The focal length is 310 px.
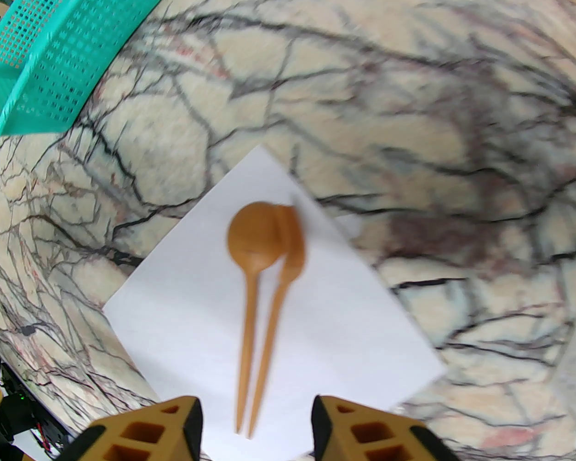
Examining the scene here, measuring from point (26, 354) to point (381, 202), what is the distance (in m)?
0.464

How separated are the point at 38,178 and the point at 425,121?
397 mm

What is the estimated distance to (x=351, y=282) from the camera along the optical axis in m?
0.188

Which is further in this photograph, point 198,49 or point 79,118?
point 79,118

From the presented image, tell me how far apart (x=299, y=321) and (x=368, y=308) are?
0.046 m

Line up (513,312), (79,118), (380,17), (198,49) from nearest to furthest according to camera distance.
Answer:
(513,312) < (380,17) < (198,49) < (79,118)

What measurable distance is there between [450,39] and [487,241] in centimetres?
15.2

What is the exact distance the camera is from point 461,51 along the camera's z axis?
0.172 meters

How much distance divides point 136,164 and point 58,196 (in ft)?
0.399

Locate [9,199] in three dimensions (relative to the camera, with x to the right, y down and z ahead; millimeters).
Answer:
(-387, -45, 291)

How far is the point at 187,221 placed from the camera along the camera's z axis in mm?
215

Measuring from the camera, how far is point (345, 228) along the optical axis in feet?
0.626

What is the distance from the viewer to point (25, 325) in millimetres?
274

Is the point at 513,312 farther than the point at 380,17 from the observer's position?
No

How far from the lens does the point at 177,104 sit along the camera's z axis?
224 mm

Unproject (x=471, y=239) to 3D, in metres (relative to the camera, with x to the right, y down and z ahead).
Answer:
(0.119, 0.005, 0.171)

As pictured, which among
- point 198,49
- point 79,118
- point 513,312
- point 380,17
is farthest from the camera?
point 79,118

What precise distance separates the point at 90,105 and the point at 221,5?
0.168 meters

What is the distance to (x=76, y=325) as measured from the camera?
0.245m

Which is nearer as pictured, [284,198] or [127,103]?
[284,198]

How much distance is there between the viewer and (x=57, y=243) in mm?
255

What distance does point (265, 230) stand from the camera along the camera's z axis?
0.632 ft

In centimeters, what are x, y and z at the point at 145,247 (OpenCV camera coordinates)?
(-11.2, 1.3, 22.5)
